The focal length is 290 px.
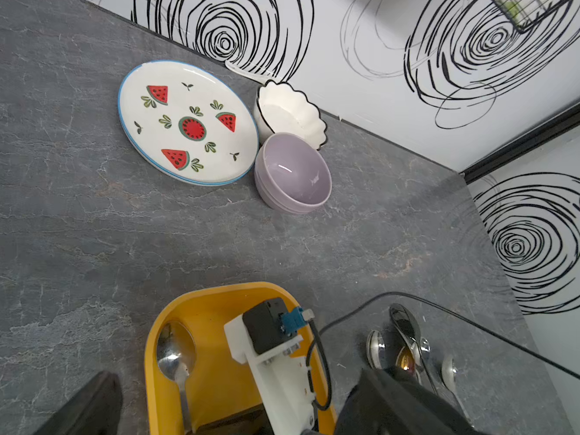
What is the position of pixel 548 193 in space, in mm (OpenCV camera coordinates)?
(592, -54, 806)

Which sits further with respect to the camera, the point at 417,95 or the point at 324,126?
the point at 417,95

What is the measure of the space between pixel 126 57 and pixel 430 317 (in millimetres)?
628

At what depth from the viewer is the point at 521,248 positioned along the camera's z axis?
0.819 m

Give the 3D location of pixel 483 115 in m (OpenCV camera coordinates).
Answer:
(0.442, -0.225, 0.779)

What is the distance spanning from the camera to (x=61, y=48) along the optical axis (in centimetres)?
34.4

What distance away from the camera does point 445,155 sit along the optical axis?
0.869 meters

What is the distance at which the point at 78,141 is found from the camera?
30.7cm

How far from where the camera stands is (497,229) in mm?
870

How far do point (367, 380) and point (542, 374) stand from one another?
0.768 metres

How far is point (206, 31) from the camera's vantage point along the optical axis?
1.660 ft

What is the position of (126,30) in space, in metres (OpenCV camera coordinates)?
(-0.258, -0.277, 0.423)

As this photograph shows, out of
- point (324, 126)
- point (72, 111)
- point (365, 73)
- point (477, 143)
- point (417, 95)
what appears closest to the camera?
point (72, 111)

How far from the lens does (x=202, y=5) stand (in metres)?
0.474

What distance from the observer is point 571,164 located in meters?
0.785

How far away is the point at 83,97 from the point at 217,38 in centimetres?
27.9

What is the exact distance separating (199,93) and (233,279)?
0.280 metres

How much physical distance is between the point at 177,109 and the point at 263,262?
0.240m

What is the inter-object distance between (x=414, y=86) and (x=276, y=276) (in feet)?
1.710

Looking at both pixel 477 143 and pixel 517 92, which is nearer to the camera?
pixel 517 92

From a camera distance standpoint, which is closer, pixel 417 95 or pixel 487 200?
pixel 417 95

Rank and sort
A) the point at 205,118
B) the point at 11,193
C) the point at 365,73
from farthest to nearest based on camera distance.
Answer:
the point at 365,73
the point at 205,118
the point at 11,193

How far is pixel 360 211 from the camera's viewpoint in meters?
0.565
